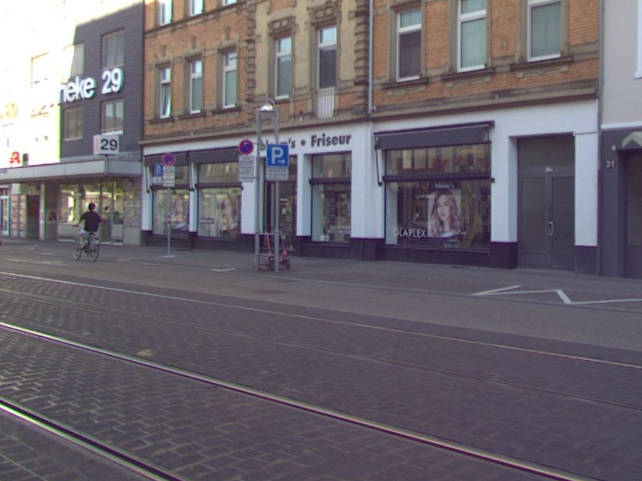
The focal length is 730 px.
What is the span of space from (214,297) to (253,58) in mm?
15337

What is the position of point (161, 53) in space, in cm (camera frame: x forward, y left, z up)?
(3076, 654, 758)

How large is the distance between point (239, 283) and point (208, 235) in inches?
551

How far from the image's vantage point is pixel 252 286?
15872mm

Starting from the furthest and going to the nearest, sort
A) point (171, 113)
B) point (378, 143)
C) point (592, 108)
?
point (171, 113), point (378, 143), point (592, 108)

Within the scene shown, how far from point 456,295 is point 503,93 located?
6.57 meters

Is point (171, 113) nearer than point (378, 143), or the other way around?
point (378, 143)

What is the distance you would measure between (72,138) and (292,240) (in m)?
17.2

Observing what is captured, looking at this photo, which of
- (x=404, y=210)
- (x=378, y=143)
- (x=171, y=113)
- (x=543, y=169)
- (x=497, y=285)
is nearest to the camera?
(x=497, y=285)

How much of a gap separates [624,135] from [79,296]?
11799mm

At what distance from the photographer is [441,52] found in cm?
1990

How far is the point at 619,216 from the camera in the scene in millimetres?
16191

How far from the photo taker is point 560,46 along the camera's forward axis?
56.6 feet

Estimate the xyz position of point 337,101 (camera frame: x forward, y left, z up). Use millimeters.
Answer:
(22758, -530, 4255)

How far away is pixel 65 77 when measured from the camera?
123 feet

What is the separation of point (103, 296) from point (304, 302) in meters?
3.36

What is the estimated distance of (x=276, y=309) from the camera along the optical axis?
35.2ft

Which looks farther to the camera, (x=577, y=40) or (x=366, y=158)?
(x=366, y=158)

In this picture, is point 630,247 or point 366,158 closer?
point 630,247

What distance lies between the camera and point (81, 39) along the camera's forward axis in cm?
3621

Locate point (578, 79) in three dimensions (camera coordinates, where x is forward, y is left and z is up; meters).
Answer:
(16.76, -6.17, 3.76)

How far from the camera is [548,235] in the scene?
17961 millimetres

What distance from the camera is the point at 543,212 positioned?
18.0 m
